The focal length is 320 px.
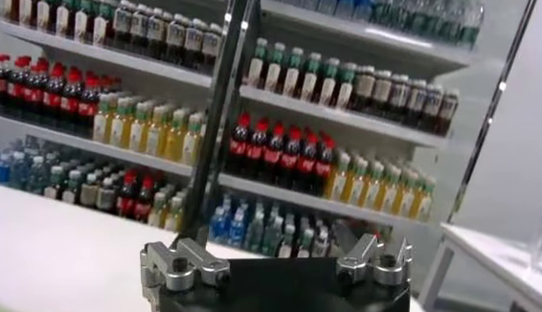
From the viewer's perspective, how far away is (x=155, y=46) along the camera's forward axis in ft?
4.08

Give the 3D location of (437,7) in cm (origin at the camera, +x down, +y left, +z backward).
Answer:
(-56.7, -63.4, -122.2)

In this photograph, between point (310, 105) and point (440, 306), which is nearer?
point (310, 105)

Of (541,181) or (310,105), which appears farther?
(541,181)

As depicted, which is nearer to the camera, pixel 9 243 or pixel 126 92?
pixel 9 243

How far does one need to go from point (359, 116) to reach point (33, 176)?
1335 mm

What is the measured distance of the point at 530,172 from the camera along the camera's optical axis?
1.94 meters

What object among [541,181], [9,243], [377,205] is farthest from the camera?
[541,181]

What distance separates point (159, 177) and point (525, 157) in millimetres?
2095

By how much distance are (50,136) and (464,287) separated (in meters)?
2.56

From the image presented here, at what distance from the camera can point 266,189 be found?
126.5cm

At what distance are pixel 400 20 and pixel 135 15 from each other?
3.354 ft

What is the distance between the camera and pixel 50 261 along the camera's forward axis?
1.290 feet

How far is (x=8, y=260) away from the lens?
375 mm

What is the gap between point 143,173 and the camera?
1428 mm

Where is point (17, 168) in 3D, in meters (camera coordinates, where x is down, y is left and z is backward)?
(0.053, 1.031, -1.262)

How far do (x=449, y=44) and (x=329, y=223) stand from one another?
893 millimetres

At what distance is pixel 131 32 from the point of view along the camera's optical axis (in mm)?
1223

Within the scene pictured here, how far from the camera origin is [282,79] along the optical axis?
4.204 ft

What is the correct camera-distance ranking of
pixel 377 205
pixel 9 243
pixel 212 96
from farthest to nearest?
pixel 377 205
pixel 212 96
pixel 9 243

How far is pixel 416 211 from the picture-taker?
4.306 feet

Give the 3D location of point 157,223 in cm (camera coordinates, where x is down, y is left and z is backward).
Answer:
(27.9, 47.0, -129.7)

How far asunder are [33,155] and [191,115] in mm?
713
